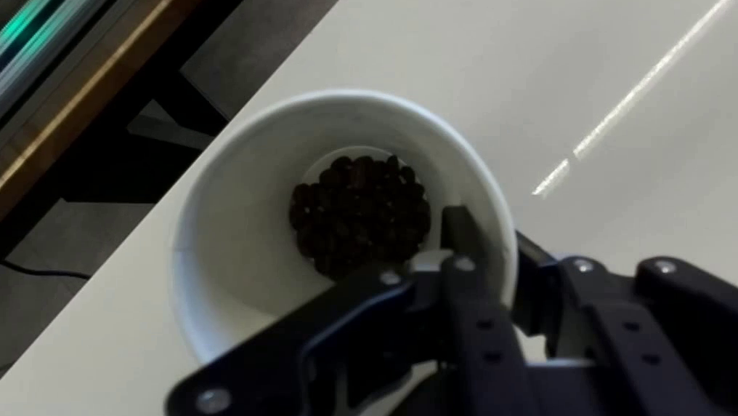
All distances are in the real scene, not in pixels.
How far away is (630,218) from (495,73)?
0.330ft

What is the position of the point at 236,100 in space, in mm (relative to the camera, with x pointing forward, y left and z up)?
(1105, 276, 224)

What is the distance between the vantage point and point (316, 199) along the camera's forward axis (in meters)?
0.242

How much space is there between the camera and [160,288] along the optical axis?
301 millimetres

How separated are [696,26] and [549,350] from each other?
0.760 ft

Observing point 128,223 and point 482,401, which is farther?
point 128,223

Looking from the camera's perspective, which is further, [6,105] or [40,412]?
[6,105]

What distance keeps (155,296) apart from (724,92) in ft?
1.037

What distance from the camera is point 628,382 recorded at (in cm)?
8.3

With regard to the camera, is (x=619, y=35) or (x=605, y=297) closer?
(x=605, y=297)

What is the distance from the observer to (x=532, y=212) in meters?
0.273

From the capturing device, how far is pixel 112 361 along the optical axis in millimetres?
306

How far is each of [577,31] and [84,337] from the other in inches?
12.48

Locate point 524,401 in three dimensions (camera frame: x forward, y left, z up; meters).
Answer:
(0.078, -0.022, -0.028)

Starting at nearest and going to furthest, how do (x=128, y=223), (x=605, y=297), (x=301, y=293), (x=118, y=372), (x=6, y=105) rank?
(x=605, y=297), (x=301, y=293), (x=118, y=372), (x=6, y=105), (x=128, y=223)

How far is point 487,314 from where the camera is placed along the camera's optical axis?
102 millimetres

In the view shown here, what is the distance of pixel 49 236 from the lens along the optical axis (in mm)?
1208

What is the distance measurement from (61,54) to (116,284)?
0.199 metres

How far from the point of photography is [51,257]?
1208 mm

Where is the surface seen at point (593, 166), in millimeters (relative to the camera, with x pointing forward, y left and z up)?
(268, -114, 21)

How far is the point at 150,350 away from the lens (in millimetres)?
303

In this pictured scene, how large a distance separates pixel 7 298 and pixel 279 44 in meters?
0.840

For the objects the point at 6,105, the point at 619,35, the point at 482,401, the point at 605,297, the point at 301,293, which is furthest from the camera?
the point at 6,105
